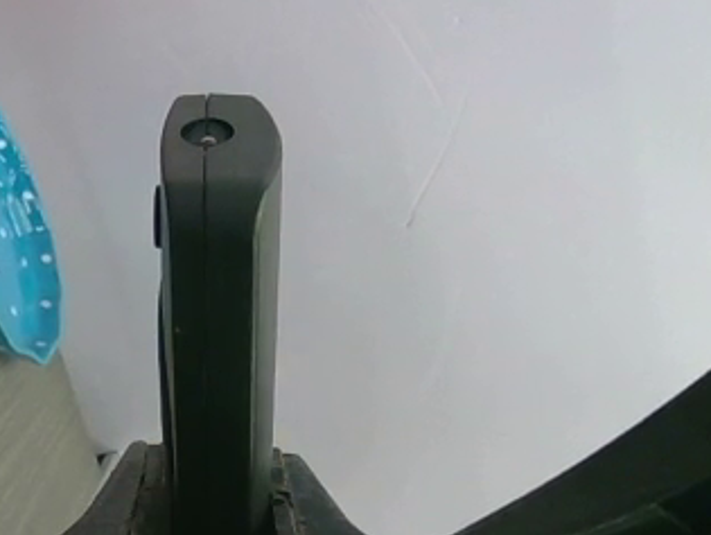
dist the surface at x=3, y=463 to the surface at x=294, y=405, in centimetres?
30
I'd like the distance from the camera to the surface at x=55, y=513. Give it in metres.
0.59
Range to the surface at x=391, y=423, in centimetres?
79
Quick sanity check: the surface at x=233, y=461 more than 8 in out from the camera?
No
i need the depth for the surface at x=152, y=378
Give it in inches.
30
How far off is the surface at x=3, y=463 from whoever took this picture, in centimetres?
52
